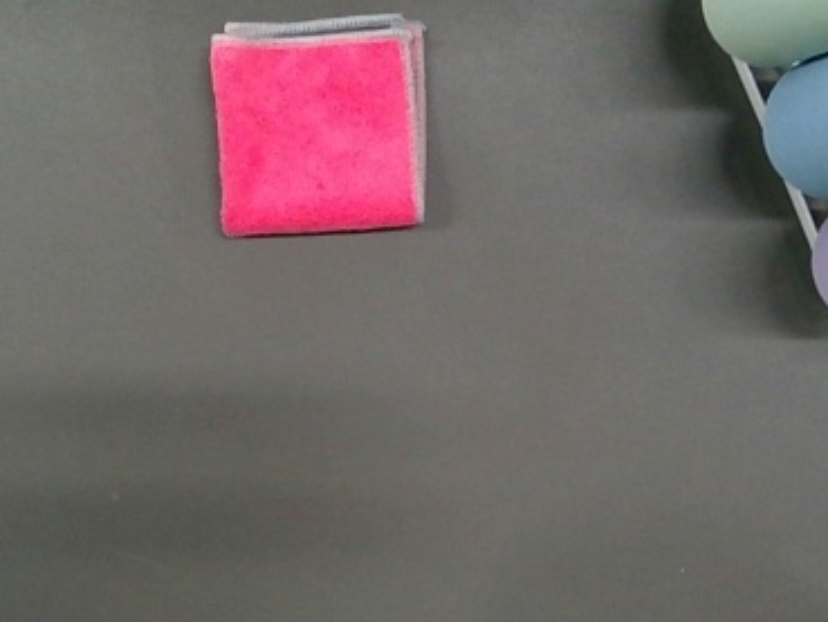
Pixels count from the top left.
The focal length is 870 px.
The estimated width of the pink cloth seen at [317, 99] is 12 cm.
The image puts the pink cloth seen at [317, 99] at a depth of 50 cm.
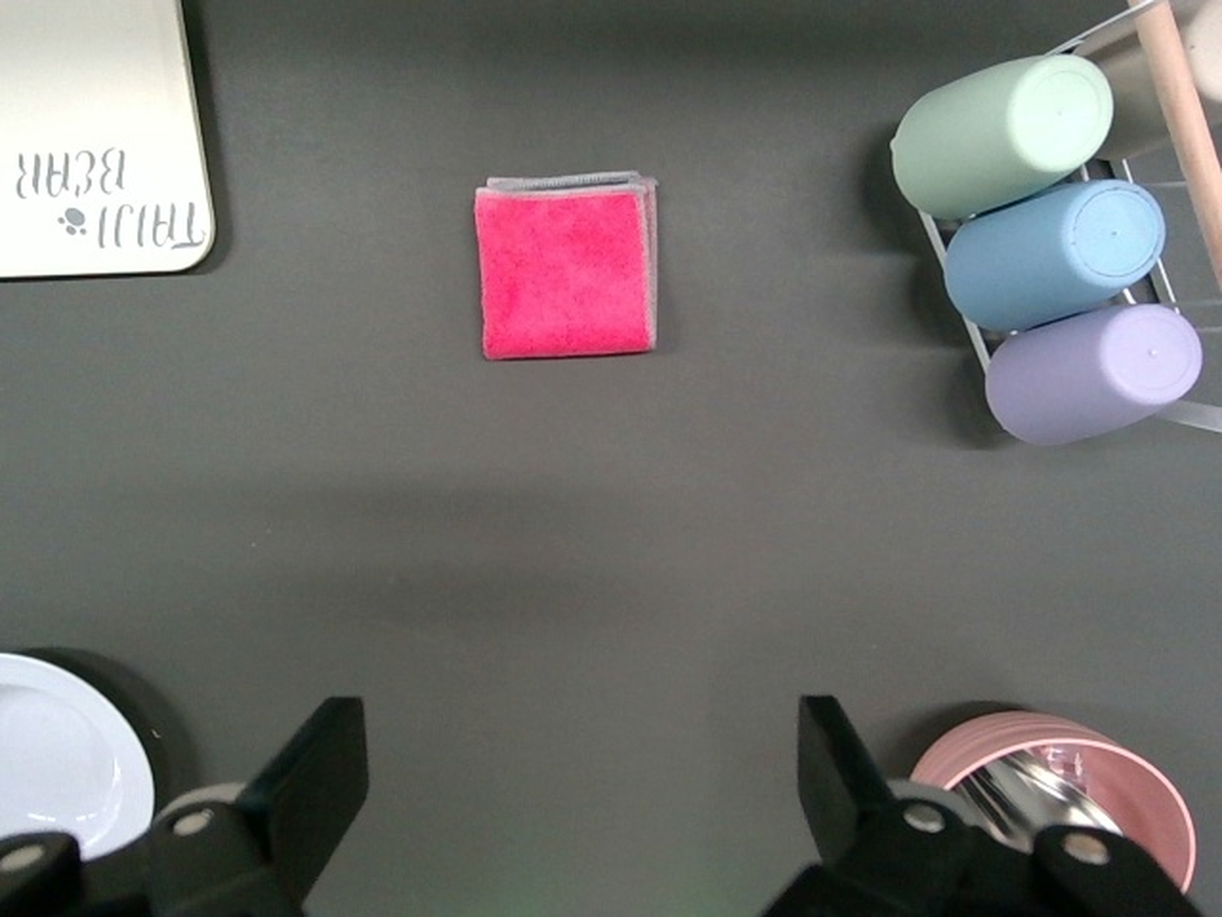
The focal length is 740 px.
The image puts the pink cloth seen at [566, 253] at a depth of 50 cm.
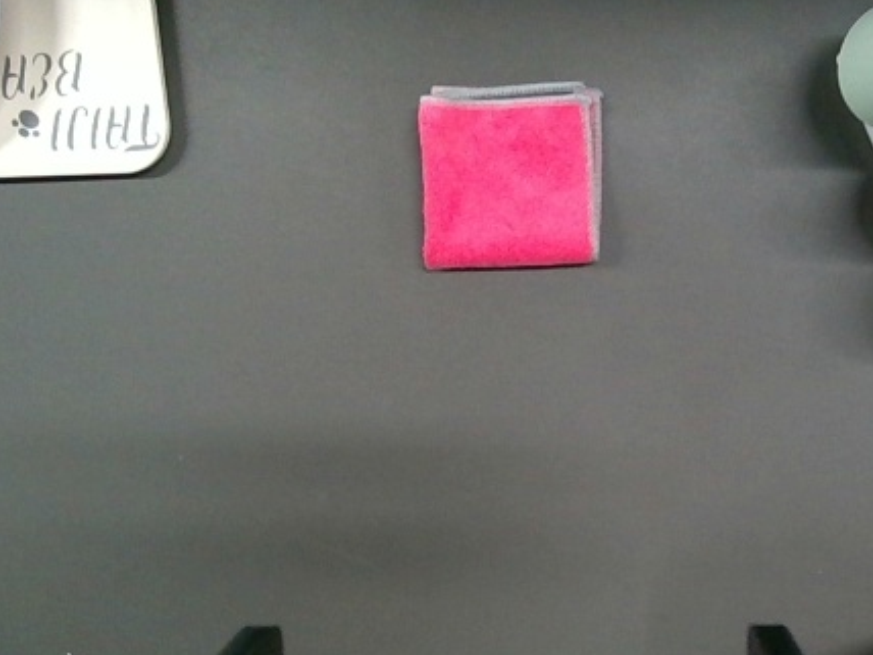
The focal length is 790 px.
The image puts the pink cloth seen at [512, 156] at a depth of 53 cm.
